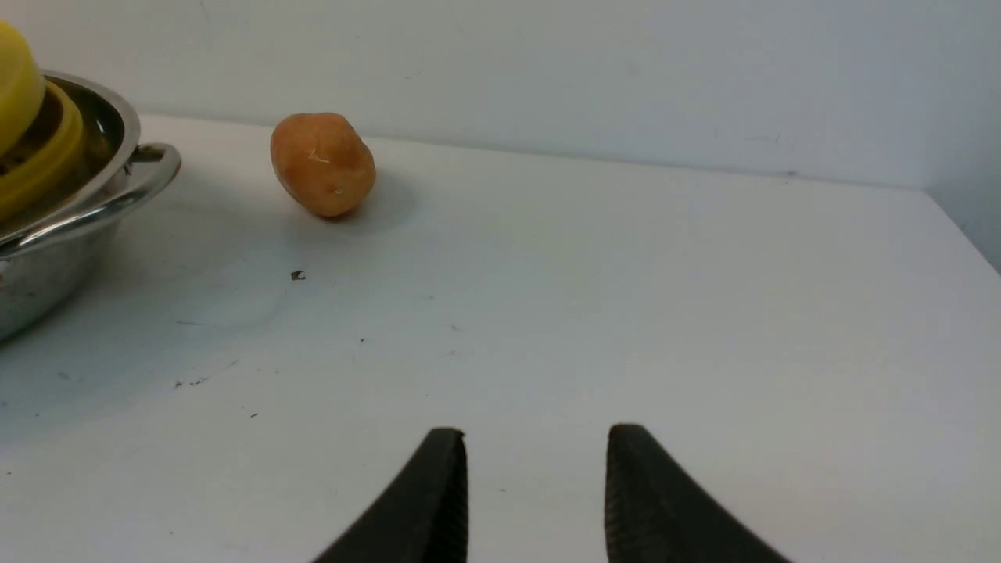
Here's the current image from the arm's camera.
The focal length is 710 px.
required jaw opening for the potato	5.8cm
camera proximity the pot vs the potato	the pot
